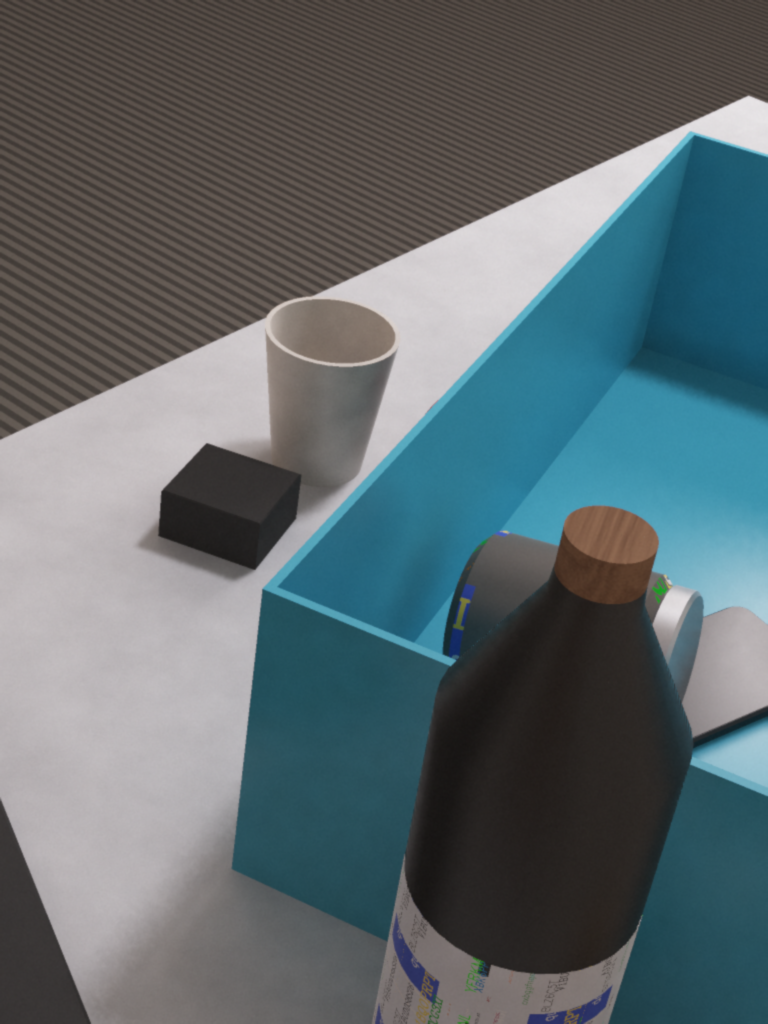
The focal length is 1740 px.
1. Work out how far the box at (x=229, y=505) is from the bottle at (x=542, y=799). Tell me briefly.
~18.8 in
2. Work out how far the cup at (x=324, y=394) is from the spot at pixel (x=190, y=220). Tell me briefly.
~74.1 in
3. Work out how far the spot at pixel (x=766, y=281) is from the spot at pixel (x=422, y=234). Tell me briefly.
~68.8 in
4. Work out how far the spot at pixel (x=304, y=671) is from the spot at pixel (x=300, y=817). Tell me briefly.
~3.3 in
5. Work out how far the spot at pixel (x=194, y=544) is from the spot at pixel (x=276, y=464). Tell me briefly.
~3.9 in
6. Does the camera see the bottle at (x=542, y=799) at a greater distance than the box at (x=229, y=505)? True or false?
false
